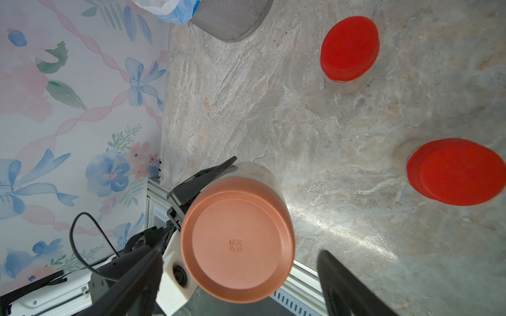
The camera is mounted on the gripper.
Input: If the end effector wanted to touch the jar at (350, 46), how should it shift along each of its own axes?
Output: 5.6 inches right, 4.2 inches up, 8.3 inches forward.
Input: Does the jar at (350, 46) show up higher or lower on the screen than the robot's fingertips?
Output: Higher.
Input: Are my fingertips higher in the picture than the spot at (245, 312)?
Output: Yes.
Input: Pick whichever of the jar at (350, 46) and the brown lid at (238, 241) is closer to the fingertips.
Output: The brown lid.
